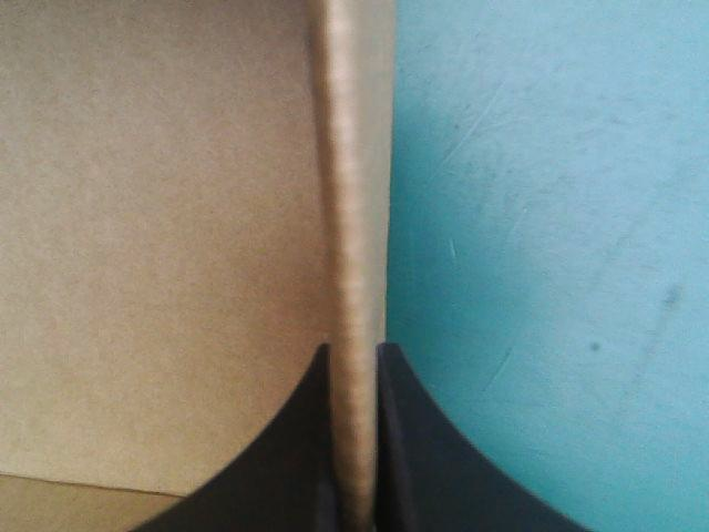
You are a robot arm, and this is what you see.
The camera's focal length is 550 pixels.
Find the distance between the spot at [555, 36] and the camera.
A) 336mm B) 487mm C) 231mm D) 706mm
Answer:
C
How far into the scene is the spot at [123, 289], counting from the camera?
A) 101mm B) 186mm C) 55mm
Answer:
B
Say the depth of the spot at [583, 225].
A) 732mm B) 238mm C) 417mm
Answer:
B
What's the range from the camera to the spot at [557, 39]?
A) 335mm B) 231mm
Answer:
B
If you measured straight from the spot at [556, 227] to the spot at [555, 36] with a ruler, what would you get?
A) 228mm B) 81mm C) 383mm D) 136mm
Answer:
B
